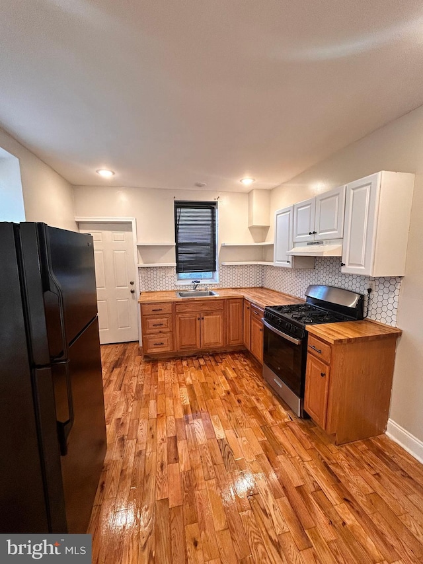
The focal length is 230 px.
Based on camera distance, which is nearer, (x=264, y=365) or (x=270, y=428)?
(x=270, y=428)

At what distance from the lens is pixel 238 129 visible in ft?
6.37

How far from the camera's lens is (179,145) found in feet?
7.33

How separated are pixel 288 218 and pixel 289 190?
630mm

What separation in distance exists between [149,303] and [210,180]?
198 centimetres

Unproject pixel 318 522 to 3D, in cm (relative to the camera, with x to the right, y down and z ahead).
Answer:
(62, 139, 133)

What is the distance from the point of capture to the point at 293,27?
1.07 m

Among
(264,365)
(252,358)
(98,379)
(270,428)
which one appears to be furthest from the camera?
(252,358)

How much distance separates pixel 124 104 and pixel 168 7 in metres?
0.78

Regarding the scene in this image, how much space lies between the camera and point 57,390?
3.20 ft

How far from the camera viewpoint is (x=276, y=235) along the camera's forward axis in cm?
324

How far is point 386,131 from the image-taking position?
1895mm

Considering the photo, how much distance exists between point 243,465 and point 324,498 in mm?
538

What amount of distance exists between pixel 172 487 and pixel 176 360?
193 cm

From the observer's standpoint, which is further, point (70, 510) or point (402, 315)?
point (402, 315)

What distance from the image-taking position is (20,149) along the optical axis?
85.4 inches

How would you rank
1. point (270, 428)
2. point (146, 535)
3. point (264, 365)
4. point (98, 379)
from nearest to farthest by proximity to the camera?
point (146, 535) < point (98, 379) < point (270, 428) < point (264, 365)

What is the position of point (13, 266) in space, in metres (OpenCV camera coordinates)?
(-0.77, -0.06, 0.89)

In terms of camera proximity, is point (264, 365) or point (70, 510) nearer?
point (70, 510)

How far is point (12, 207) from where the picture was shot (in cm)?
217

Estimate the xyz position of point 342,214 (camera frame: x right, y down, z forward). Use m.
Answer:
(1.16, -0.60, 2.04)

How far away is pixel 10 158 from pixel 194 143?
1.69 meters

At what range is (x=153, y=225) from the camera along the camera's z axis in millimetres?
3811
